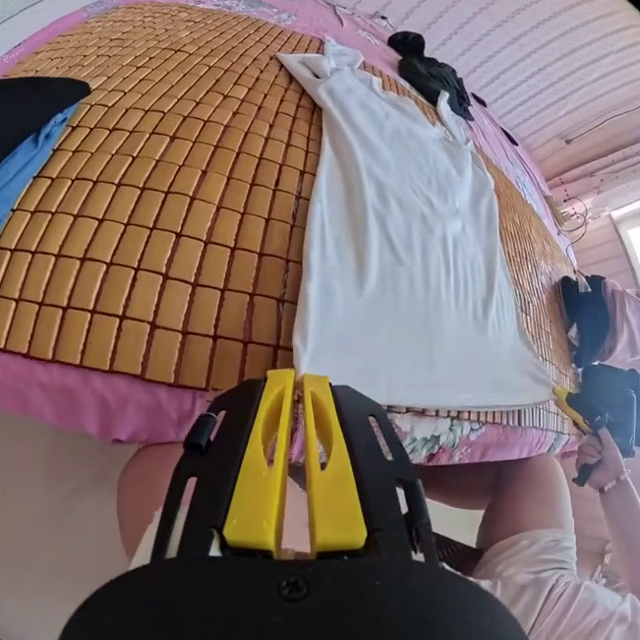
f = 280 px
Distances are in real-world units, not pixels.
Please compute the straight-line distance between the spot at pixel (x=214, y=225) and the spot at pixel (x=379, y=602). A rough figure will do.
31 cm

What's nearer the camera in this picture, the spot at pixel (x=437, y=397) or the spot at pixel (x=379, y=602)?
The spot at pixel (x=379, y=602)

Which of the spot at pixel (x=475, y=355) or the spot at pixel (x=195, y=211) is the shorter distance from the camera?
The spot at pixel (x=195, y=211)

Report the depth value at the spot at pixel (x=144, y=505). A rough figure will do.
17 cm

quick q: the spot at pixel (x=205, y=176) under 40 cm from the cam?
Yes

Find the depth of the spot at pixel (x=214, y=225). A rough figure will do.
27 cm

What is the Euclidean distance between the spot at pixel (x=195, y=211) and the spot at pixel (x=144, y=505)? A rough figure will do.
28 cm

